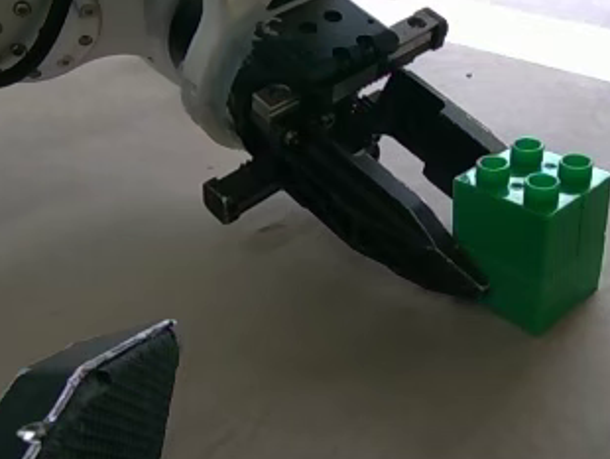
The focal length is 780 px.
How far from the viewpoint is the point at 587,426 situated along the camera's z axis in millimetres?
178

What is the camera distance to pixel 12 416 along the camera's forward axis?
7.2cm

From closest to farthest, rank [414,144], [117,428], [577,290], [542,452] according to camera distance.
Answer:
[117,428] → [542,452] → [577,290] → [414,144]

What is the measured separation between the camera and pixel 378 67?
0.806ft

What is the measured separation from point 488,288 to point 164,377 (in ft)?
0.460

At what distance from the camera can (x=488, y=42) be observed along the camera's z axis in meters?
0.389

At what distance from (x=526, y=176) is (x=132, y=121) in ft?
0.656

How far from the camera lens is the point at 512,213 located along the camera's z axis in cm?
20.0

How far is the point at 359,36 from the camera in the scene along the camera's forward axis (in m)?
0.240

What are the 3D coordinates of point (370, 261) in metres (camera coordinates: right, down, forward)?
(0.021, 0.010, 0.246)

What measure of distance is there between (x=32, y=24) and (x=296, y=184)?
116mm

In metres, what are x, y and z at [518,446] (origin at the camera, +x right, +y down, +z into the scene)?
(0.049, 0.050, 0.176)

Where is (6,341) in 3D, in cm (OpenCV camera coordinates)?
(-8.6, 3.3, 23.4)

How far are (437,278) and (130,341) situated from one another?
0.469ft

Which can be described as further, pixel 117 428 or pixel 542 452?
pixel 542 452

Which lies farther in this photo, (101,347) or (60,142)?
(60,142)

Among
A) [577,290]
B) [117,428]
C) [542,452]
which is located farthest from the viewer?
[577,290]

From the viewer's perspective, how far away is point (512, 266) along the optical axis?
0.207 m

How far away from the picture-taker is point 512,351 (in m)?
0.204

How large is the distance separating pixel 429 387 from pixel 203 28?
127 millimetres

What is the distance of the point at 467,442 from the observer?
0.180 metres

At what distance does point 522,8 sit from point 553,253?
268mm
